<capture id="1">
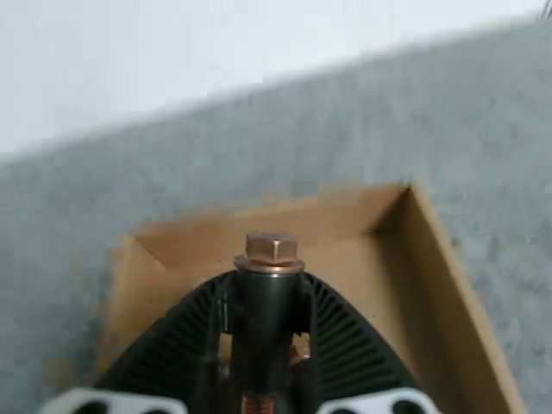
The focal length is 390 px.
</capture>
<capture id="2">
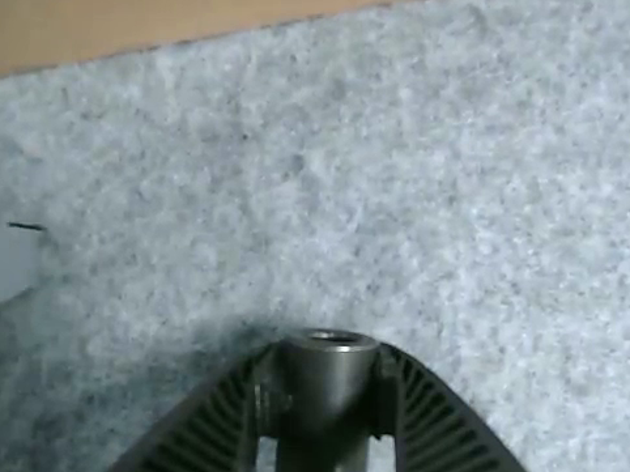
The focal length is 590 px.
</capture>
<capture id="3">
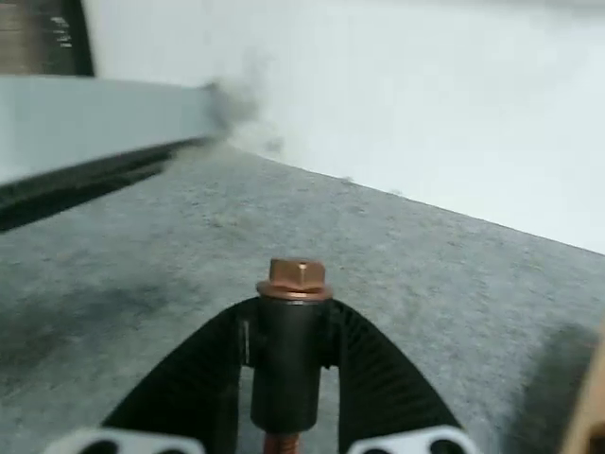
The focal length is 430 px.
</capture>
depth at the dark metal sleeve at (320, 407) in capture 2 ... 11.0 centimeters
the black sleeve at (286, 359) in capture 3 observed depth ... 10.5 centimeters
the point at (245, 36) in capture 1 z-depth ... 29.7 centimeters
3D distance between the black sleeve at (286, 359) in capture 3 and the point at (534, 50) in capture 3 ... 37.8 centimeters
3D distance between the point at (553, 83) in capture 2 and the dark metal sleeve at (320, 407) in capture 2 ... 10.7 centimeters
